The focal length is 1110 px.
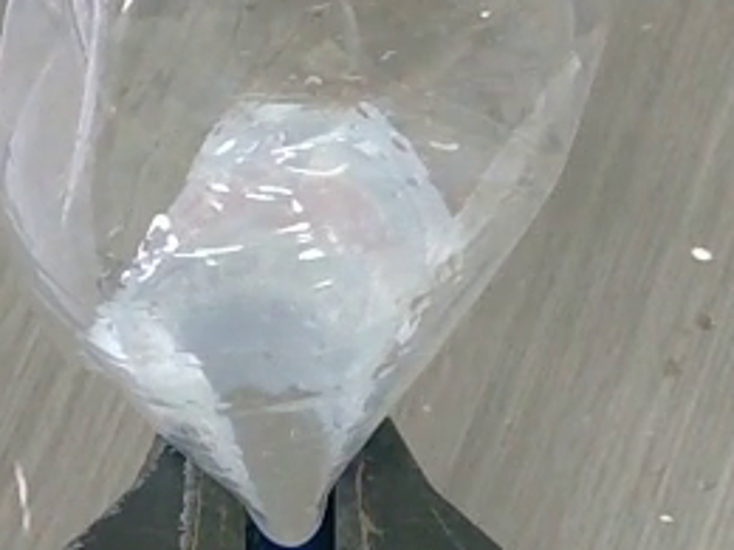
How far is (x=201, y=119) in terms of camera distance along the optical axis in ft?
0.319

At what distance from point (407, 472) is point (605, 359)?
236mm

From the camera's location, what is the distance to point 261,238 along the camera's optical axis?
0.097 metres

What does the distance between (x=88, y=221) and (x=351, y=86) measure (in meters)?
0.026

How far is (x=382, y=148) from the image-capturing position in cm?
10.0

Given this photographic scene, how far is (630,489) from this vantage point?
32.3 cm

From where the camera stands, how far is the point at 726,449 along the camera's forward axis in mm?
320

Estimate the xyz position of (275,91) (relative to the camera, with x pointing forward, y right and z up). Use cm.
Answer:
(9.8, -0.8, 1.6)

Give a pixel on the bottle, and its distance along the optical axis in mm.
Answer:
(297, 80), 99 mm

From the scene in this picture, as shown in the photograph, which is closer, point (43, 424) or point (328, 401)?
point (328, 401)

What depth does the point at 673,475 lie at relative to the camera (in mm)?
321

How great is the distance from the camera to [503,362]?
13.65 inches

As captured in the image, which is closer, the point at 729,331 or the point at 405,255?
the point at 405,255

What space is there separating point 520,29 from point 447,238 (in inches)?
0.85

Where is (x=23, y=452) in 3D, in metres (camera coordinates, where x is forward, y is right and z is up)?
(0.386, -0.121, -0.063)

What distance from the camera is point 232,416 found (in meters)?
0.098

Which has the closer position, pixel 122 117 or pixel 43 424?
pixel 122 117

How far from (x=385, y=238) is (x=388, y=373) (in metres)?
0.013
